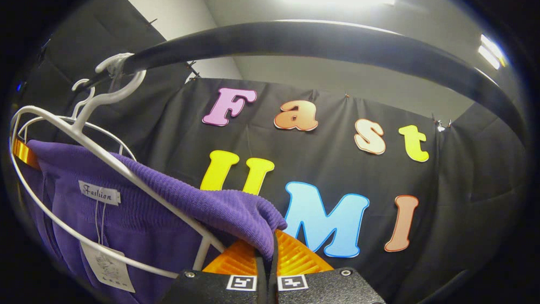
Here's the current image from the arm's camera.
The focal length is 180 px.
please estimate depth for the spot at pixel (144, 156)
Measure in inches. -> Its depth is about 33.5 in.
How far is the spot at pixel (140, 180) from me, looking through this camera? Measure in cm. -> Around 9.4 cm.
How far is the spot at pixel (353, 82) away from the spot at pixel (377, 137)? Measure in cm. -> roughly 177.5 cm
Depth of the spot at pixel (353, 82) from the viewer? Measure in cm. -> 206.0 cm.
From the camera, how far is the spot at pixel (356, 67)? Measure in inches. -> The camera is 71.5 in from the spot at pixel (356, 67).
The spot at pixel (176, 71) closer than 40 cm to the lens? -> nope
